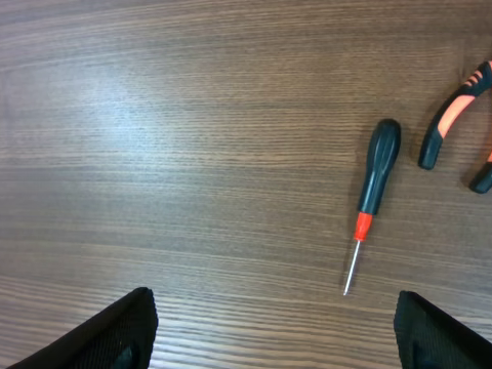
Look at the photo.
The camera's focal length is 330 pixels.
What is the two-direction offset between the gripper axis and the pliers @ (490, 75)? No need to be exact. Spell it out. Answer: sixteen centimetres to the right; four centimetres up
How far in front of the end effector tip, along its axis, is the pliers @ (490, 75)? No need to be exact. Spell it out. Answer: eighteen centimetres
